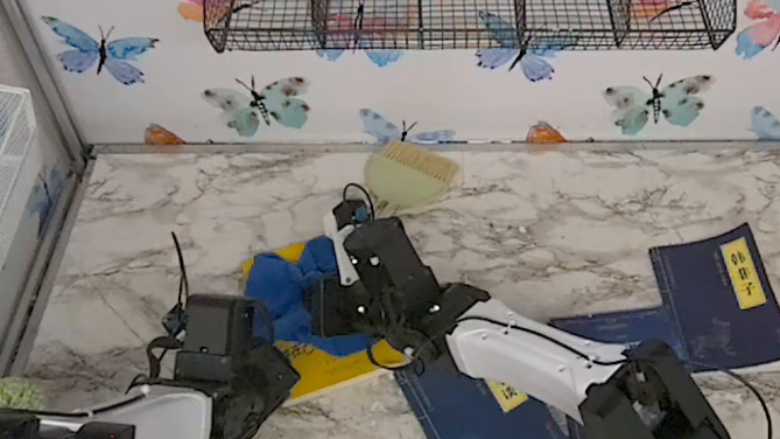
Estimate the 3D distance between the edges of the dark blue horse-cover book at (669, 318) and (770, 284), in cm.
12.6
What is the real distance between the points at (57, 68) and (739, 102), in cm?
92.2
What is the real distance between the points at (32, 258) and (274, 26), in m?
0.484
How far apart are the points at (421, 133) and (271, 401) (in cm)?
51.4
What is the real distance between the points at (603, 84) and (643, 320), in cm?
34.6
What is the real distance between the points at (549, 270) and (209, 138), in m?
0.535
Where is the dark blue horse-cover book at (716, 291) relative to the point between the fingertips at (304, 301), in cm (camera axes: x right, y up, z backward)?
49.7, 1.1, -2.3
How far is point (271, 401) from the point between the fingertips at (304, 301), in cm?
18.5
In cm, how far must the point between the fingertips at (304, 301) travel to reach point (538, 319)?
27.9
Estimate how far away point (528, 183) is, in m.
1.202
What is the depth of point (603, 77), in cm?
119.8
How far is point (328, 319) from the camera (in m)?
0.950
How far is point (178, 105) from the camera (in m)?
1.234
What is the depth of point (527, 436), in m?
0.943
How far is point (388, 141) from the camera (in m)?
1.241
